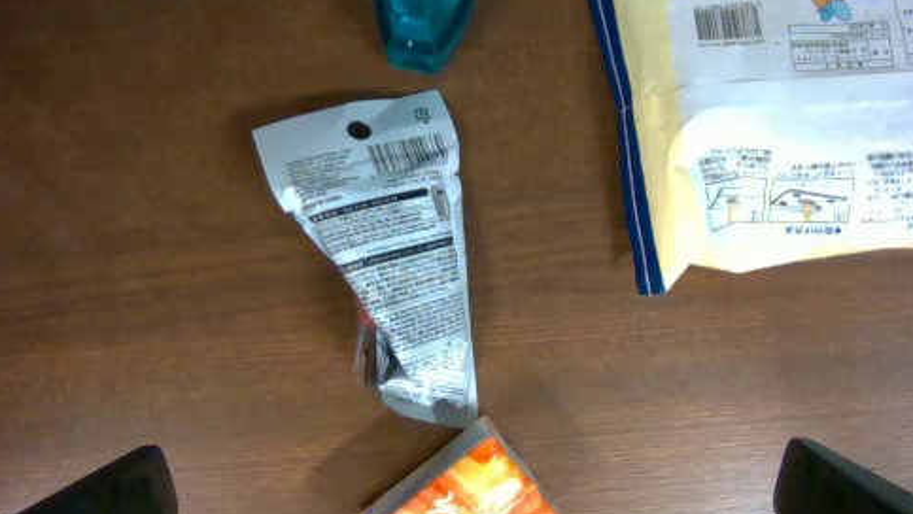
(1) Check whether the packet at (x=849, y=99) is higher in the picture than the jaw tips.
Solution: yes
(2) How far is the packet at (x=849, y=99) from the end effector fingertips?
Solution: 22.8 cm
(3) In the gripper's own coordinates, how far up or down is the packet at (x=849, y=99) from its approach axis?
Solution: up by 2.3 cm
